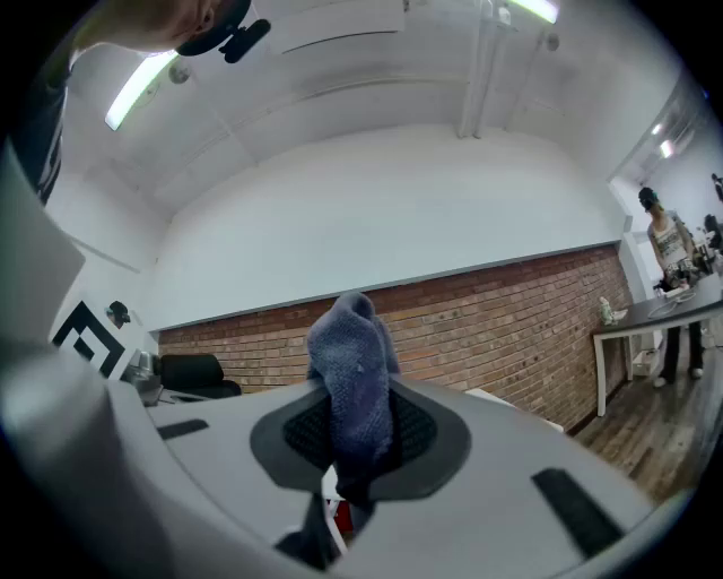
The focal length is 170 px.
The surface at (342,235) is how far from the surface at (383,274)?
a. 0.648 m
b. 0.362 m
b
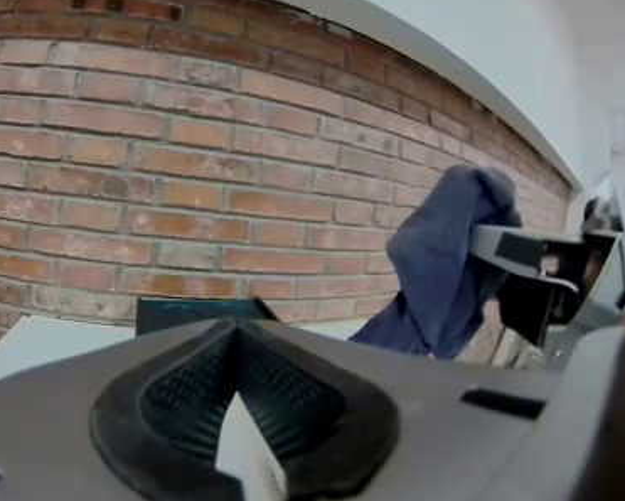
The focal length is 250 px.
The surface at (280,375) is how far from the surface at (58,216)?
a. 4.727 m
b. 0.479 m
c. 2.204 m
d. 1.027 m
b
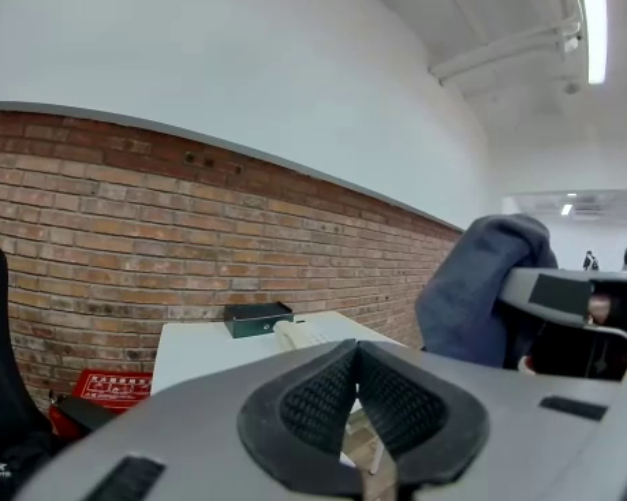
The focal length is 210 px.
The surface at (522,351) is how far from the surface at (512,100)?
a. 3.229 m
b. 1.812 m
a
